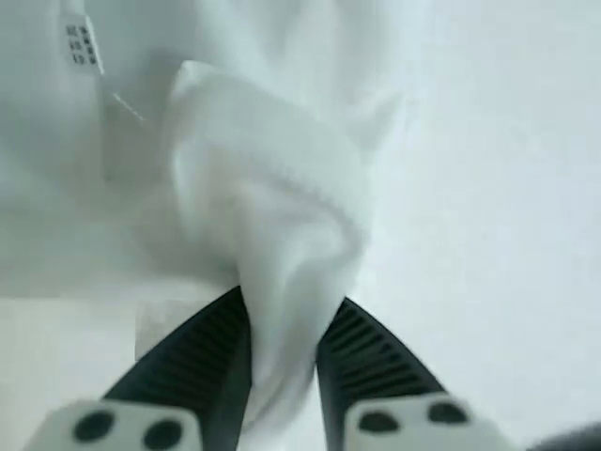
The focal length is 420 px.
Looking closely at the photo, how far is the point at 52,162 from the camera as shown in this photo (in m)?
0.14

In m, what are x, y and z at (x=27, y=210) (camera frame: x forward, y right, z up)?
(0.141, -0.094, 0.005)

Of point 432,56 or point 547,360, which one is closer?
point 432,56

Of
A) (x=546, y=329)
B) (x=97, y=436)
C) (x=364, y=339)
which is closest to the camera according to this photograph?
(x=97, y=436)

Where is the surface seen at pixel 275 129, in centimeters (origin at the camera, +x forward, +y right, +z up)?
(12.8, -1.0, 2.9)

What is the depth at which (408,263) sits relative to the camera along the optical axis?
6.15 inches

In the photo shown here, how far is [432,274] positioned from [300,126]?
7.5 cm

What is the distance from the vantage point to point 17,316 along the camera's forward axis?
0.15 metres

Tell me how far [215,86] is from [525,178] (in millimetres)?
108

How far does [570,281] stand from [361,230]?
88 mm

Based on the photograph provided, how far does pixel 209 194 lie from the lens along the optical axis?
130 millimetres

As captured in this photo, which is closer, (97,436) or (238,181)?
(97,436)

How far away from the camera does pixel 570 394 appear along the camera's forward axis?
0.18m

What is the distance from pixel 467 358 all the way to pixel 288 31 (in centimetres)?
14.1

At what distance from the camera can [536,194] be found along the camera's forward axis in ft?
0.49

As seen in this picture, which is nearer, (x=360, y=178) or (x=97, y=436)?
(x=97, y=436)

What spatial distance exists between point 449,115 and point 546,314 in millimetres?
92

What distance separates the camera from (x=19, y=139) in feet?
0.43

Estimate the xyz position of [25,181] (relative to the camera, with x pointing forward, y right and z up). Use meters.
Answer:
(0.138, -0.092, 0.014)

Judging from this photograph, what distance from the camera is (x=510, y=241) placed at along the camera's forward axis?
0.16 m

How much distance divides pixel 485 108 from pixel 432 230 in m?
0.04

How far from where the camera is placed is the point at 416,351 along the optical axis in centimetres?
17.1

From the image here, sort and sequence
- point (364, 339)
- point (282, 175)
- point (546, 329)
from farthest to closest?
1. point (546, 329)
2. point (282, 175)
3. point (364, 339)
